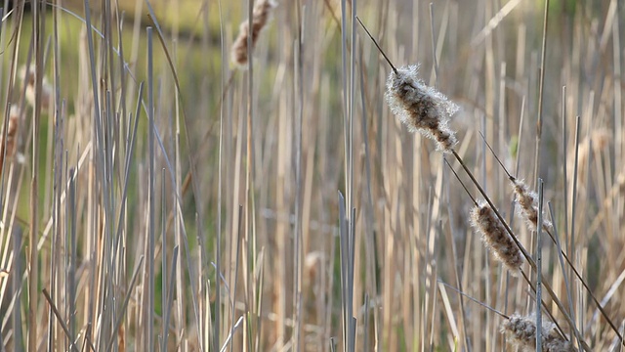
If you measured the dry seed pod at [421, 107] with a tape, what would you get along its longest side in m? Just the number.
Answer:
0.14
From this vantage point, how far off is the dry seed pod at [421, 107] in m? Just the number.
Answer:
1.62
